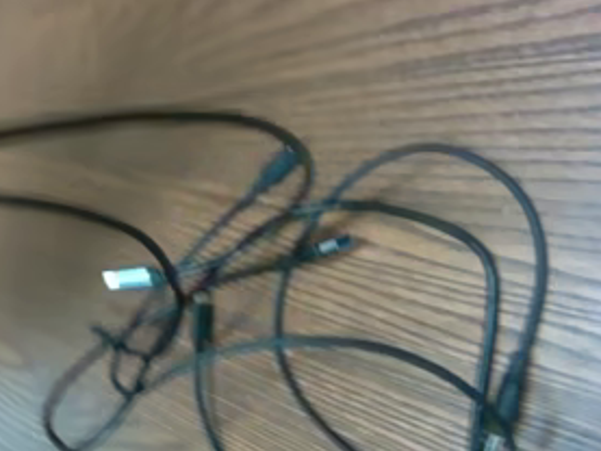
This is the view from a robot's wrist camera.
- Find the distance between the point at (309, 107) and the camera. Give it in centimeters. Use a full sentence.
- The distance between the lens and the point at (309, 107) is 40.7 cm.
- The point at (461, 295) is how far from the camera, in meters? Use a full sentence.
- Measured from the camera, the point at (461, 295) is 0.349 m away.
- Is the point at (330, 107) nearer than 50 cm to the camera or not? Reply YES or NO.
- YES.
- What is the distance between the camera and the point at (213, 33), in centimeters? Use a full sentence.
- From the viewpoint of this photo, the point at (213, 33) is 45.3 cm away.
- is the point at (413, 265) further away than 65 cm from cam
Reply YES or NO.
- NO.
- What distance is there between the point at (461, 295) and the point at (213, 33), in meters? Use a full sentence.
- The Euclidean distance from the point at (461, 295) to the point at (213, 33) measures 0.228 m.
